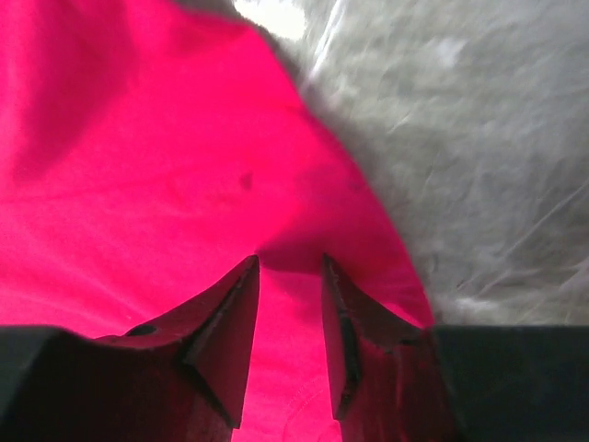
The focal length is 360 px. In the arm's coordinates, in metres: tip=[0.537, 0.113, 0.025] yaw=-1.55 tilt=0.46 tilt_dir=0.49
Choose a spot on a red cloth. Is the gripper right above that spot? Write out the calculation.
Red cloth: at (138, 137)
Where the gripper would land: (292, 257)
Offset right in the image ≈ -0.062 m
Offset up in the image ≈ 0.048 m
Image right, in the arm's axes = (cos(yaw), sin(yaw)) = (cos(-1.55), sin(-1.55)) = (0.021, -1.000)
Image up, in the arm's axes = (-sin(yaw), cos(yaw)) = (1.000, 0.021)
Move = offset right · image right + offset up · image up = -0.062 · (0.021, -1.000) + 0.048 · (1.000, 0.021) = (0.047, 0.063) m
Goal = tip + move = (0.537, 0.113) + (0.047, 0.063) = (0.584, 0.176) m
Length of the move = √(0.047² + 0.063²) = 0.079 m
Lined up (within 0.02 m)? 0.079 ≥ 0.02, so no
